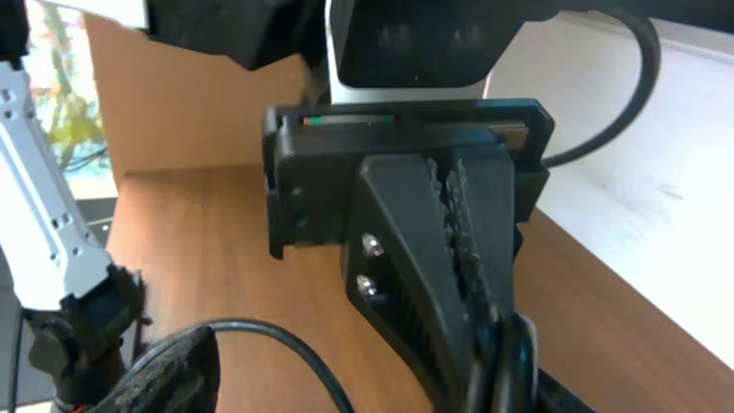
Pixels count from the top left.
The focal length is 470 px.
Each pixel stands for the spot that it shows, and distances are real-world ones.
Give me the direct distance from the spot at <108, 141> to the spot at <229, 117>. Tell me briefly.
Estimated: 236 mm.

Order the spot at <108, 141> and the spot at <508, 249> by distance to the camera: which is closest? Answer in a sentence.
The spot at <508, 249> is closer to the camera.

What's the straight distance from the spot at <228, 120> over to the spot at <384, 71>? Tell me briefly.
Straight line: 866 mm.

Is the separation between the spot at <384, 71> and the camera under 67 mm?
No

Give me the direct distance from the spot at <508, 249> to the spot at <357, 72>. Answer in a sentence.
It comes to 65 mm.

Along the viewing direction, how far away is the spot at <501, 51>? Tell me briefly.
Somewhere near 130 mm.

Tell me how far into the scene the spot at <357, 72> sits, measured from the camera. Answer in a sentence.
It's about 133 mm away.

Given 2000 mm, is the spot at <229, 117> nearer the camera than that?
Yes

